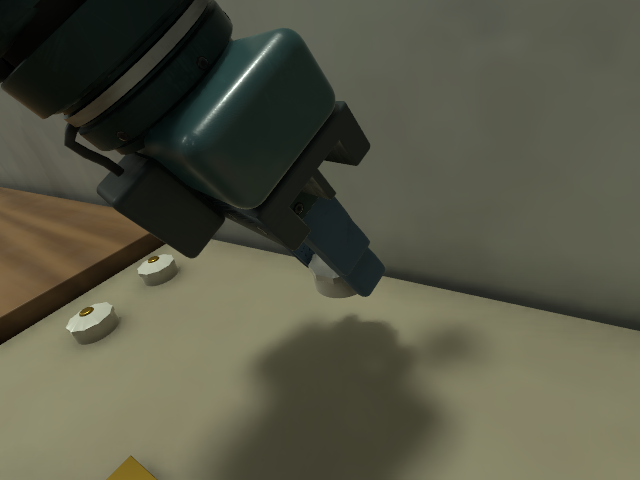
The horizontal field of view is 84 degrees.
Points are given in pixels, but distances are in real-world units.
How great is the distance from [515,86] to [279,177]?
0.162 meters

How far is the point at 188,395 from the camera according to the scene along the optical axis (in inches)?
9.08

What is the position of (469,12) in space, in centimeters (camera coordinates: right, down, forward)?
(7.9, -12.0, 18.9)

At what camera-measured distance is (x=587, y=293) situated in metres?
0.229

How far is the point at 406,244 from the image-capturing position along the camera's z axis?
28.8 cm

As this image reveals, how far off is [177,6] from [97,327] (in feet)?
0.909

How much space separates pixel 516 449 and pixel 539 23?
0.674 feet

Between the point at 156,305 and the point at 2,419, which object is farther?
the point at 156,305

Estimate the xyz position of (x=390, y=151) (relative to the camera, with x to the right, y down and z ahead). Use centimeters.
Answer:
(5.0, -6.3, 25.4)

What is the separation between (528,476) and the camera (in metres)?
0.158

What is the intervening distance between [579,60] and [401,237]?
154mm

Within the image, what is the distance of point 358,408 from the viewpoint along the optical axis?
0.201 m

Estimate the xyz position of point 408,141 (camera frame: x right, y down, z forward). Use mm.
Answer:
(60, -67, 243)

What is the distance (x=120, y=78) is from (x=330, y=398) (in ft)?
0.614

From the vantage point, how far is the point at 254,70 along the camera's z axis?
9.1cm

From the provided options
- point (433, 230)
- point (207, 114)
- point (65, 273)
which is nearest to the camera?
point (207, 114)

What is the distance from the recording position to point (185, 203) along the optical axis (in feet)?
0.419

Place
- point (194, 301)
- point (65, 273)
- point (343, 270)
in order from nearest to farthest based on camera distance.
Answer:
point (343, 270)
point (194, 301)
point (65, 273)

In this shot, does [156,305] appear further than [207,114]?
Yes

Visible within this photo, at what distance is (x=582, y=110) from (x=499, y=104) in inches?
1.55

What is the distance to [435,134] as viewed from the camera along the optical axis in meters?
0.231

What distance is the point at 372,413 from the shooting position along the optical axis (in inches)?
7.74

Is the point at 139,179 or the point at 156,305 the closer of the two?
the point at 139,179
